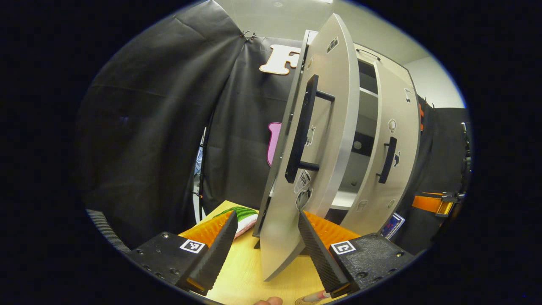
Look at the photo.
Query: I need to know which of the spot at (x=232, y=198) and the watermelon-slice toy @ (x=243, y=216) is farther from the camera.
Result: The spot at (x=232, y=198)
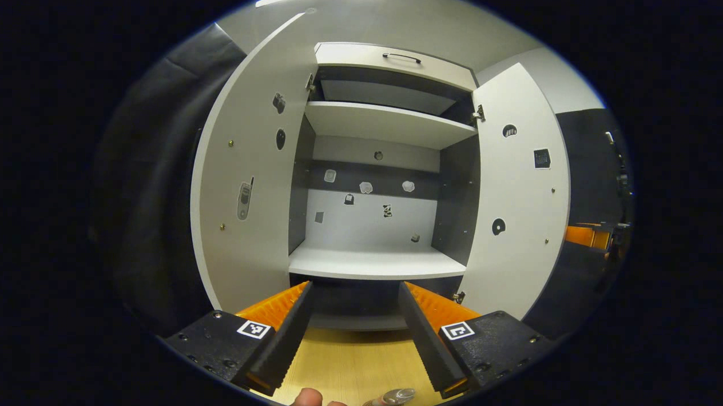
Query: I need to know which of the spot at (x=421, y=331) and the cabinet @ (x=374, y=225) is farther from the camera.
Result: The cabinet @ (x=374, y=225)
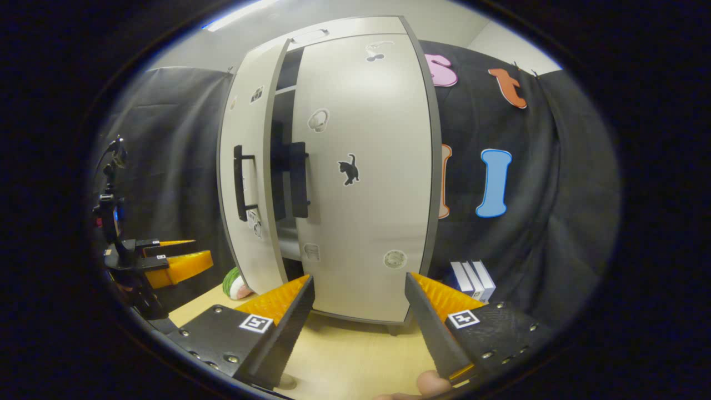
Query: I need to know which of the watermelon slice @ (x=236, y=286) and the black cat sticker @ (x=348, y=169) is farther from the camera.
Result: The watermelon slice
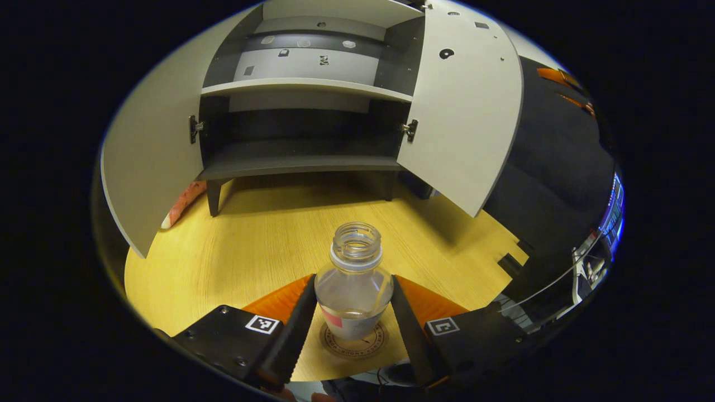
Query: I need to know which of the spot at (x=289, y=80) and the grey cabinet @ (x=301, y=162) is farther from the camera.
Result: The grey cabinet @ (x=301, y=162)
